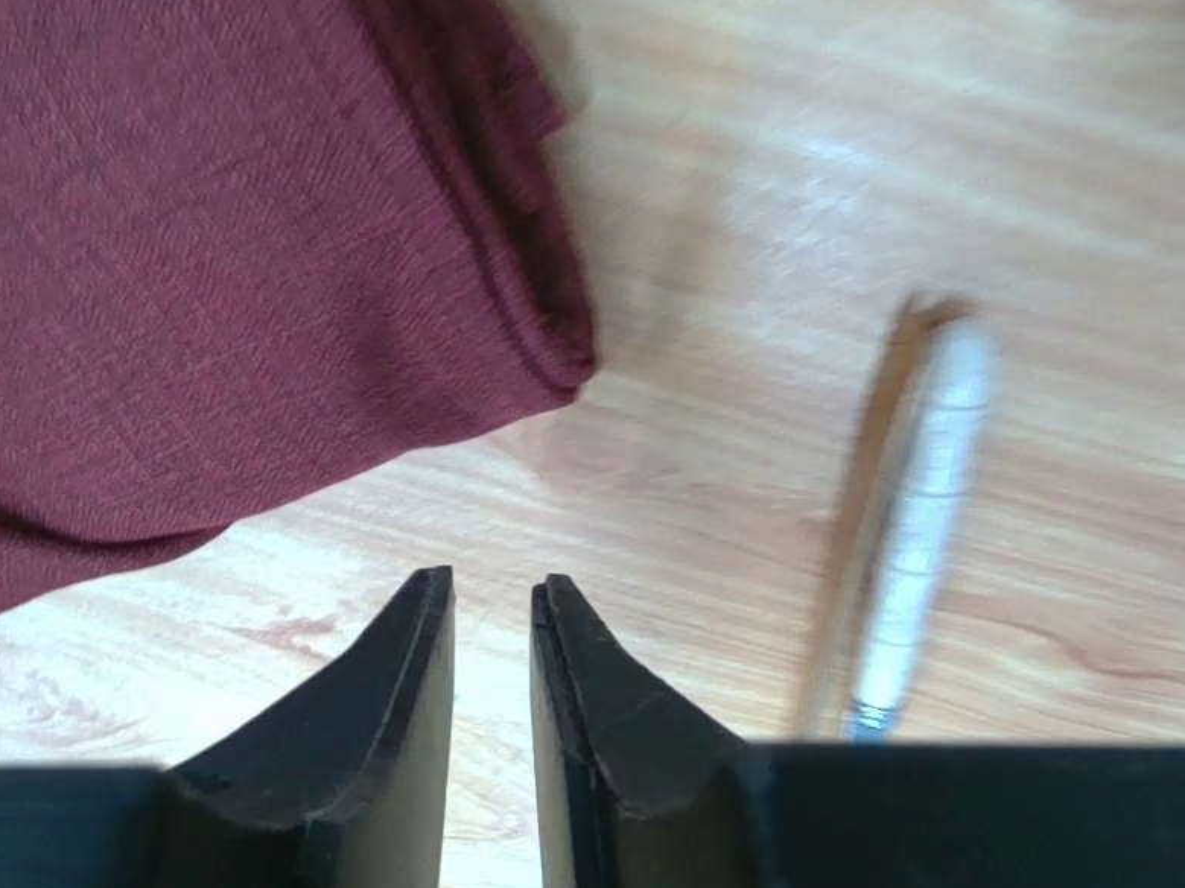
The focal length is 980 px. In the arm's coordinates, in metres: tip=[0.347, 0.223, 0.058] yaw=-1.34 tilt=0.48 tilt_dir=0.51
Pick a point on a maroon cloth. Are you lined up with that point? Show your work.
Maroon cloth: at (142, 266)
Where the gripper would land: (520, 480)
Gap right in the image ≈ -0.064 m
Gap up in the image ≈ 0.042 m
Image right, in the arm's axes = (cos(yaw), sin(yaw)) = (cos(-1.34), sin(-1.34)) = (0.229, -0.973)
Image up, in the arm's axes = (-sin(yaw), cos(yaw)) = (0.973, 0.229)
Move = gap right × image right + gap up × image up = -0.064 × (0.229, -0.973) + 0.042 × (0.973, 0.229) = (0.026, 0.072) m
Target = tip + move = (0.347, 0.223) + (0.026, 0.072) = (0.373, 0.295) m
Distance to move = √(0.026² + 0.072²) = 0.077 m
Lined up (within 0.02 m)? 0.077 ≥ 0.02, so no
